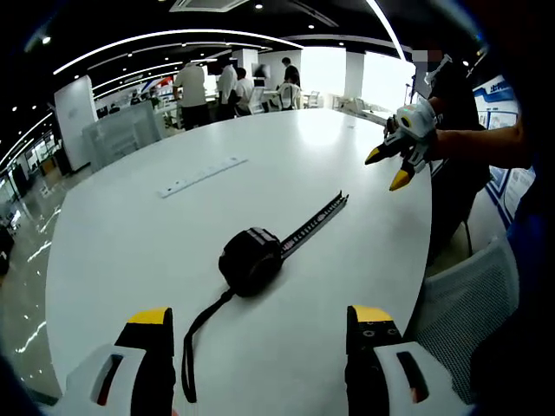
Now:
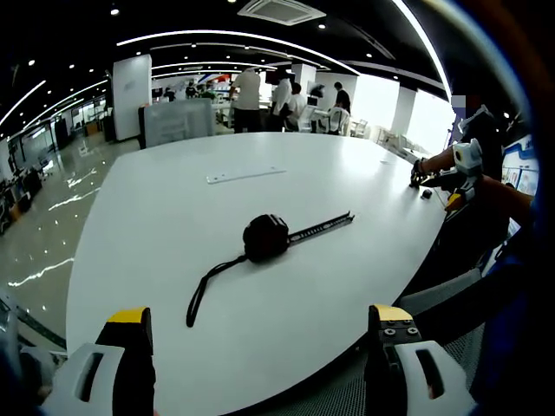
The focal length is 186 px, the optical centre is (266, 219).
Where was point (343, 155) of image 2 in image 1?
[304, 129]
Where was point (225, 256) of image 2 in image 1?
[206, 299]
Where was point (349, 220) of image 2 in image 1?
[344, 202]
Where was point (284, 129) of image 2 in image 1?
[236, 116]
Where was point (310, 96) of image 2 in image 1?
[256, 78]
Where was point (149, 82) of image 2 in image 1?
[92, 104]
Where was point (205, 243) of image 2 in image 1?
[174, 284]
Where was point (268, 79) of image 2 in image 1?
[210, 70]
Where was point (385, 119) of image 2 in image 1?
[337, 85]
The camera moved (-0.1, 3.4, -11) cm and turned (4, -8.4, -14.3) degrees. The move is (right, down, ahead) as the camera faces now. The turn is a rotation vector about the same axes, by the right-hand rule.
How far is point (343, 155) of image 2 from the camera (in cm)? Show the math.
In image 1: (304, 129)
Lens distortion: too large to triangulate
Estimated depth ≈ 99.7 cm
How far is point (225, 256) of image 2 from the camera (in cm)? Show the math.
In image 1: (206, 299)
Lens distortion: too large to triangulate
Estimated depth ≈ 35.7 cm
